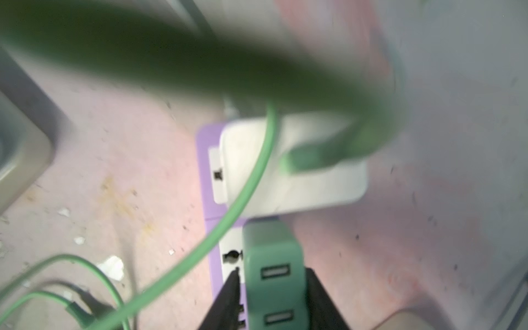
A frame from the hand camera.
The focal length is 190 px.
Q1. gap between jaw tips and the purple USB hub at pixel (208, 136) in mm? Number only.
A1. 106

